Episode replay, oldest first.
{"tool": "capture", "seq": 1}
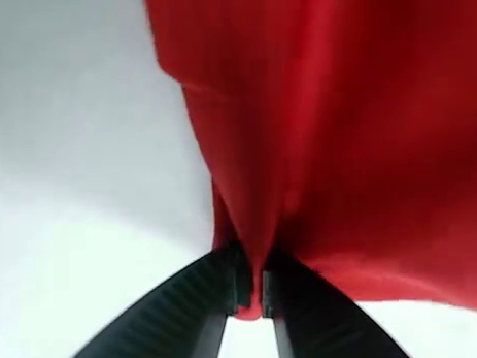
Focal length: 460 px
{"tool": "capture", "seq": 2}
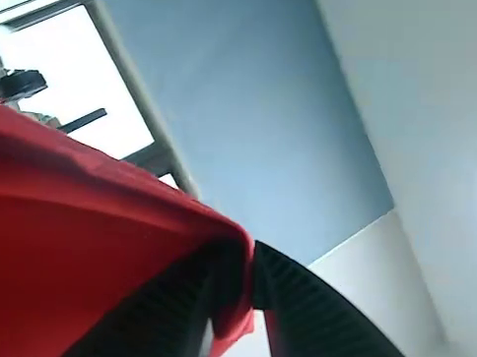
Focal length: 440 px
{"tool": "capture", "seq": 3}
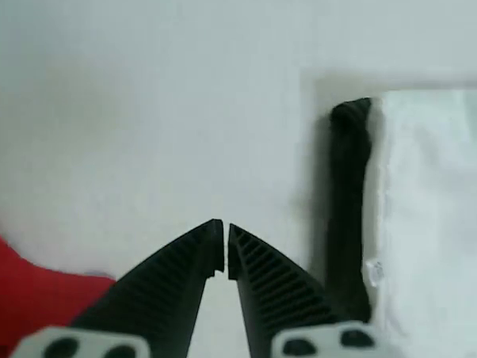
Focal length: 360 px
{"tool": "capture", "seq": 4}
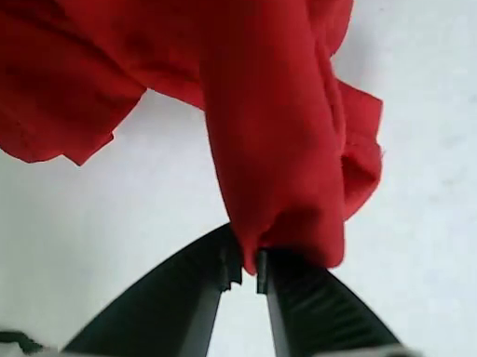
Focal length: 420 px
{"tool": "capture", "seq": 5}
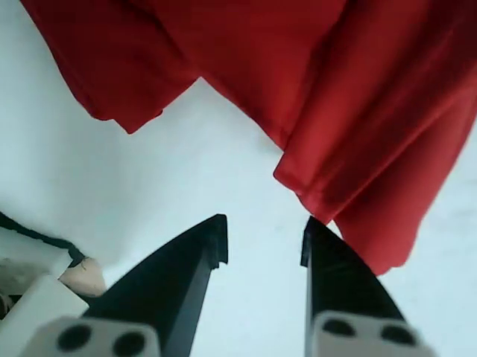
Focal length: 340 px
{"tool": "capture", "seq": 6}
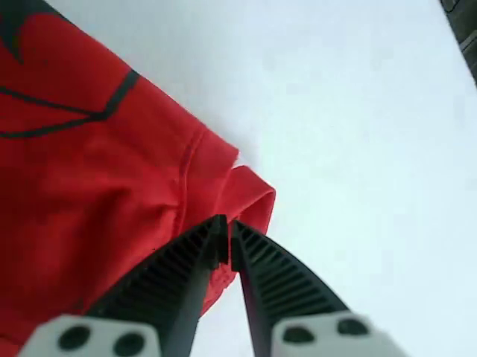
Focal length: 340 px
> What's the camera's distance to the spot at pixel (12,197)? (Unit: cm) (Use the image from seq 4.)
18.3 cm
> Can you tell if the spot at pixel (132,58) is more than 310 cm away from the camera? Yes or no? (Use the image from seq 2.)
no
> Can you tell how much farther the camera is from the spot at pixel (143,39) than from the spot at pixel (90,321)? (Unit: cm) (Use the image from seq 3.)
15.3 cm
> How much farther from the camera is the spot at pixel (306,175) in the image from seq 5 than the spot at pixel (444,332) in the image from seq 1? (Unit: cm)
2.9 cm
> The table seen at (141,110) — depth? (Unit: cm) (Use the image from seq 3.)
24.0 cm
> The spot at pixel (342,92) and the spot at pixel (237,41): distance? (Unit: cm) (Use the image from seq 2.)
51.2 cm
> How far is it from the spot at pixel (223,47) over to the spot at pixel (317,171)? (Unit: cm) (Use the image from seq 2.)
64.7 cm
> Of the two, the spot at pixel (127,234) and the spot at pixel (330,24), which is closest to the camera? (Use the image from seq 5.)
the spot at pixel (330,24)
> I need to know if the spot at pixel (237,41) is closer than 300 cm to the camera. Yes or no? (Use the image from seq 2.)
yes
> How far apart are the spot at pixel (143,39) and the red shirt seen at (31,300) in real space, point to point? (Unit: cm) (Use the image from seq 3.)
19.0 cm
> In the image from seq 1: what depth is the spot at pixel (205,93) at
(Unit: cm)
10.6 cm
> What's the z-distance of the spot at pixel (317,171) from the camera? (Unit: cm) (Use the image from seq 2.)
191.5 cm
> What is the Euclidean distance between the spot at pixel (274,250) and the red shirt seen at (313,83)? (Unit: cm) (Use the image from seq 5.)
9.4 cm
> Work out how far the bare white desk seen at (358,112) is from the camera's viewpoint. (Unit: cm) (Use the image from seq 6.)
20.5 cm
